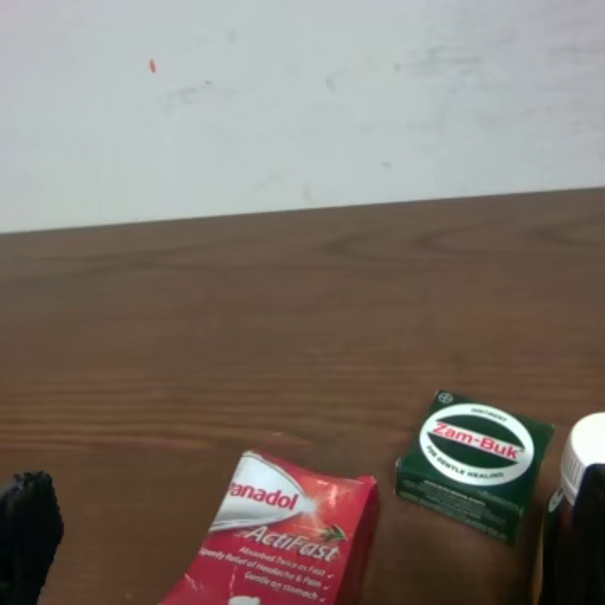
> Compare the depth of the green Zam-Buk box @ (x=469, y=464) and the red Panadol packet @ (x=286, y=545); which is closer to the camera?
red Panadol packet
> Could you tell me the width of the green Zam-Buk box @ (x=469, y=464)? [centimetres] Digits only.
5.9
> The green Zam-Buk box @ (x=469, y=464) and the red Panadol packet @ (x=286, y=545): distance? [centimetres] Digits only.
9.9
